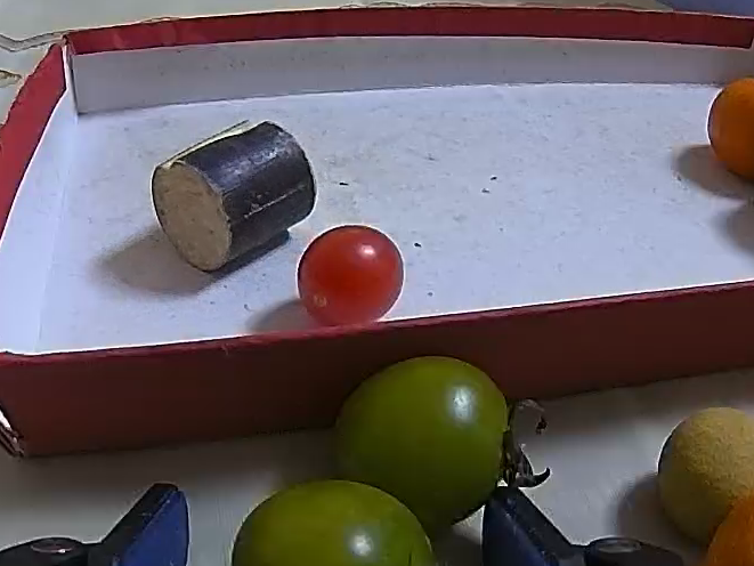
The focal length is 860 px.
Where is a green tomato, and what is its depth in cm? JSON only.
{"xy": [422, 428], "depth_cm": 14.9}
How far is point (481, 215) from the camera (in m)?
0.268
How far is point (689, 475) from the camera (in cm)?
16.1
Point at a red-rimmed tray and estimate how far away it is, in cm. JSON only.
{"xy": [561, 212], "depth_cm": 27.0}
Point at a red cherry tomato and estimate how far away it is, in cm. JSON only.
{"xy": [353, 268], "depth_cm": 20.4}
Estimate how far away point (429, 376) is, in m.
0.159
